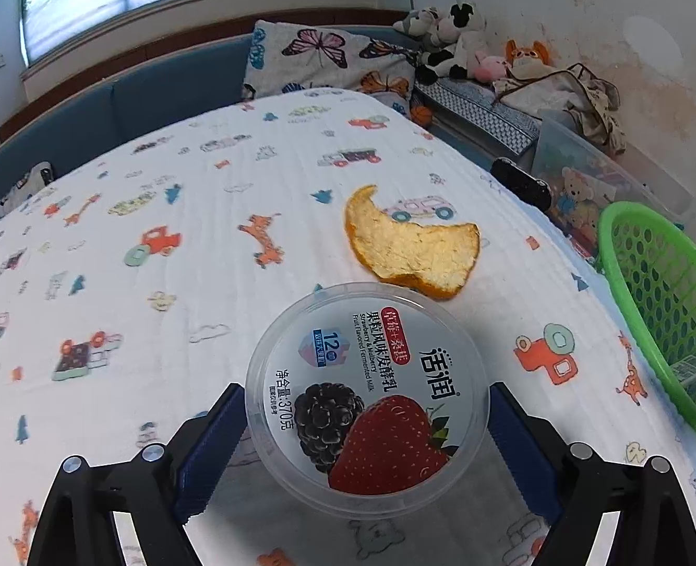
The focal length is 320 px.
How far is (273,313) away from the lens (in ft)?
0.522

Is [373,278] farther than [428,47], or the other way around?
[428,47]

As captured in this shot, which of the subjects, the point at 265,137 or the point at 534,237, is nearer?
the point at 534,237

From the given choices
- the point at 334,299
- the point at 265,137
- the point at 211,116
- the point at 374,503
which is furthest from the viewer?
the point at 211,116

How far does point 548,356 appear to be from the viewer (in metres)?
0.140

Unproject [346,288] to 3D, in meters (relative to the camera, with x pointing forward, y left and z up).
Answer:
(0.131, 0.001, -0.002)

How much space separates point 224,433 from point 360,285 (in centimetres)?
7.7

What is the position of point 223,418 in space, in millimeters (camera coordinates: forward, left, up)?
(90, 40, -42)

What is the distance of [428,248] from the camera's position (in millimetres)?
170

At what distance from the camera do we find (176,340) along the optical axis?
147 mm

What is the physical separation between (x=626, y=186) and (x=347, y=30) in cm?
106.0

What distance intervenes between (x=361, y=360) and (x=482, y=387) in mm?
46

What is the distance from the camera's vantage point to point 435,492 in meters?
0.083

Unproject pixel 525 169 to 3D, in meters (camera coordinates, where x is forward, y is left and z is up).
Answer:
(0.751, -0.485, 0.321)

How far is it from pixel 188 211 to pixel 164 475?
0.201 meters

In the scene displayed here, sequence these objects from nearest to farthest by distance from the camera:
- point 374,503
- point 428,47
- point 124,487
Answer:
point 124,487 → point 374,503 → point 428,47

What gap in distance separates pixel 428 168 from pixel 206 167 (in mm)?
197

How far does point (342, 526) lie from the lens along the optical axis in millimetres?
95

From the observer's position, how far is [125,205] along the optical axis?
22.9 centimetres

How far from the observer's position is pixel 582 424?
115 millimetres

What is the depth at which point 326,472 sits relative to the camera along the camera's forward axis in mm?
88

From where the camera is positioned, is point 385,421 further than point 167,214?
No

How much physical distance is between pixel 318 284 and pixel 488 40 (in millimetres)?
1236
